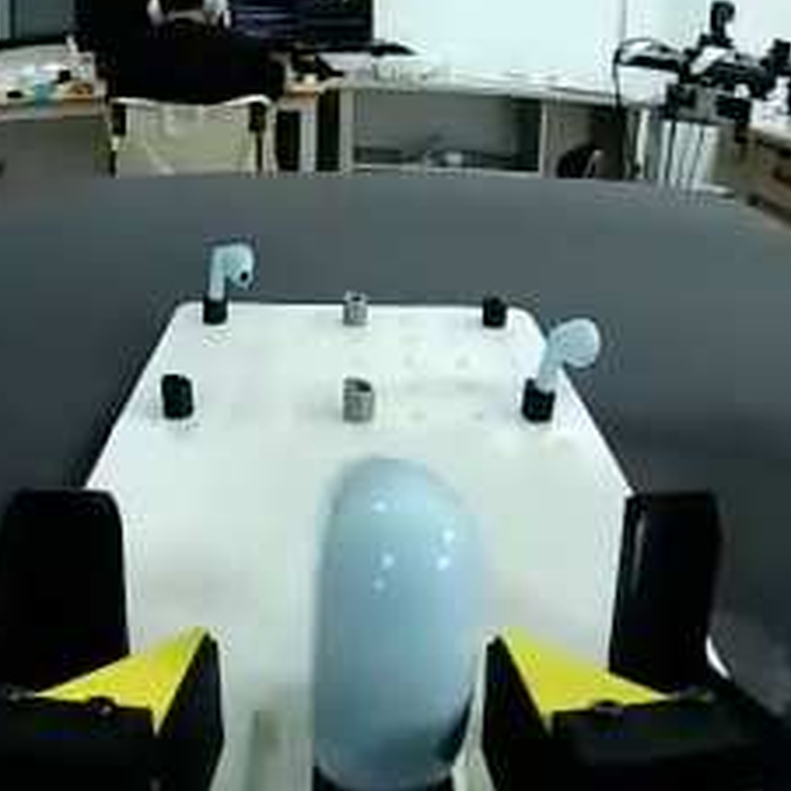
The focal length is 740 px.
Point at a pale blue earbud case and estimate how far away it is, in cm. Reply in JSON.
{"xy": [386, 621], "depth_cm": 9.0}
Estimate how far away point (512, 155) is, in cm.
268.9
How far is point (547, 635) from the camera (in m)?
0.154
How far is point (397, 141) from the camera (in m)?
2.693
